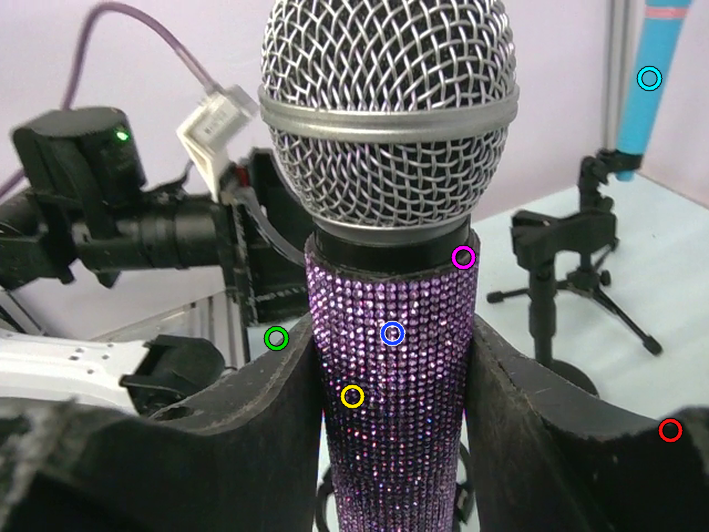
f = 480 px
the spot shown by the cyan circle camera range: 44.3 cm
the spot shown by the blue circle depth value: 9.9 cm
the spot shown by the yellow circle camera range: 11.1 cm
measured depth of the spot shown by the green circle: 69.0 cm
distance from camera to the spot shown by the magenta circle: 9.8 cm
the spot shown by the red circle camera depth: 3.8 cm
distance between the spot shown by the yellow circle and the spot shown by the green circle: 59.4 cm
